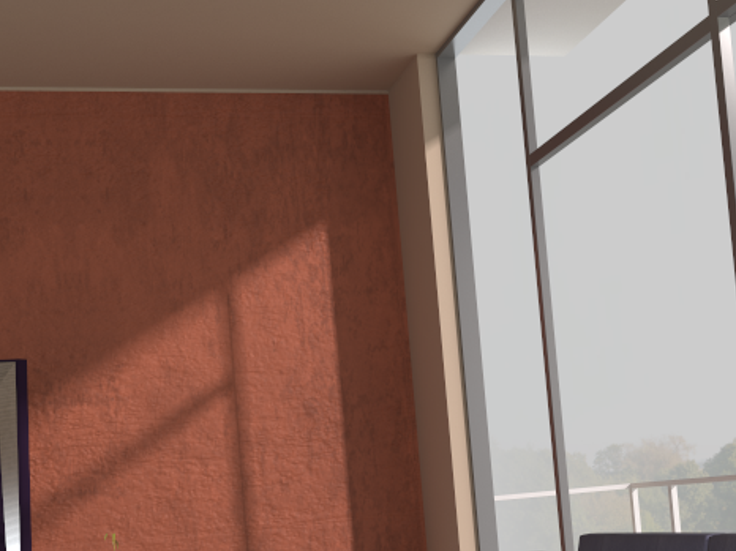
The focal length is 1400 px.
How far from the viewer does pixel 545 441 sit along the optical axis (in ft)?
78.3

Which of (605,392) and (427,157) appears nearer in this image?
(427,157)

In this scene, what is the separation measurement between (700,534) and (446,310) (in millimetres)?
3277

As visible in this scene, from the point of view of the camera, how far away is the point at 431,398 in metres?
6.63

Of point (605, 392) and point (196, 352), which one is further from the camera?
point (605, 392)

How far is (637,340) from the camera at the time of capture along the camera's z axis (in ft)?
76.5

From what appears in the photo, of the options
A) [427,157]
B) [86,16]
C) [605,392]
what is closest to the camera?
[86,16]

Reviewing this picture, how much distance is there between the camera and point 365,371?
692 cm

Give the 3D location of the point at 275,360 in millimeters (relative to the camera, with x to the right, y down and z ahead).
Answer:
(-441, 413, 6828)

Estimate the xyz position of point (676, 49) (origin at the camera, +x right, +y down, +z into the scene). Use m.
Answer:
(0.94, -0.69, 4.27)

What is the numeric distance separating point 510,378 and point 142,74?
18.1 m

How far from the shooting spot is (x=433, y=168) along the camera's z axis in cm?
656

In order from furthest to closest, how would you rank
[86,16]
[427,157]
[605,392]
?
[605,392] > [427,157] > [86,16]

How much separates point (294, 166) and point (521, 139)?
59.1ft

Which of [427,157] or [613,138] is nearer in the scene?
[427,157]

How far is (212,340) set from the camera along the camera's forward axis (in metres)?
6.78

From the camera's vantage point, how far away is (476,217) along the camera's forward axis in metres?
24.9

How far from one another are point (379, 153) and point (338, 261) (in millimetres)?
592

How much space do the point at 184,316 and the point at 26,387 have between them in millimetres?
872

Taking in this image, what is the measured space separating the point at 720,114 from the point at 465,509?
2882 mm

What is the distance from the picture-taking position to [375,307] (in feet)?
22.9

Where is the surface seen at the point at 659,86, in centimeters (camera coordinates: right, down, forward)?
(492, -321, 2364)

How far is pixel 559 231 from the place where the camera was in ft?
79.3
